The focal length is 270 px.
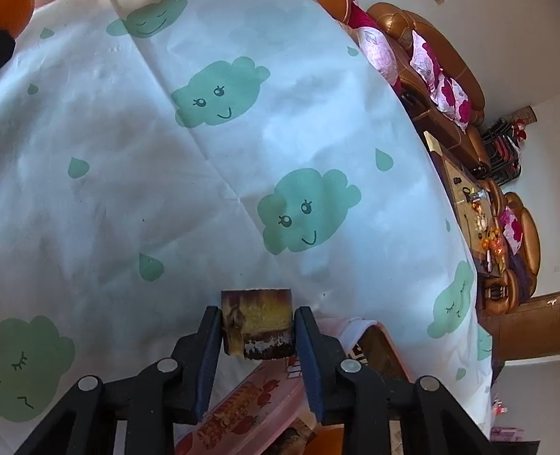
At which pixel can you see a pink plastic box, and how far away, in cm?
(243, 421), 8.6 cm

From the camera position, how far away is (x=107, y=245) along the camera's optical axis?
10.8cm

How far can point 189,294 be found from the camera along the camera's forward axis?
12.4cm

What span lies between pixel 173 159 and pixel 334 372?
130 mm

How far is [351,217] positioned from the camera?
160mm

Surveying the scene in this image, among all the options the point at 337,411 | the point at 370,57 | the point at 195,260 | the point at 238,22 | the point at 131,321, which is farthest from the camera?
the point at 370,57

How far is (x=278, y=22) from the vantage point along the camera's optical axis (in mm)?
153

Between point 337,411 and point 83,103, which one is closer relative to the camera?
point 337,411

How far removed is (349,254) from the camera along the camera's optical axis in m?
0.163

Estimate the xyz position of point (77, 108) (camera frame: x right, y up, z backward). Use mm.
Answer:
(-117, 74, -113)

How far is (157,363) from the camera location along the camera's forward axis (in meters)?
0.070

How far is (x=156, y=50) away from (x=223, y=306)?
0.606 feet

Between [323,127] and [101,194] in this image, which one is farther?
[323,127]

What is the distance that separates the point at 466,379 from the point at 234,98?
0.946 ft

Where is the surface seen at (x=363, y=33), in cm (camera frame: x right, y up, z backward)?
(37.7, 83.2, -89.3)

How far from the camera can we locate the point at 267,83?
15.8 cm

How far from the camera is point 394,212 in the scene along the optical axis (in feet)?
0.514

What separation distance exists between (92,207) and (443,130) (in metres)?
2.469
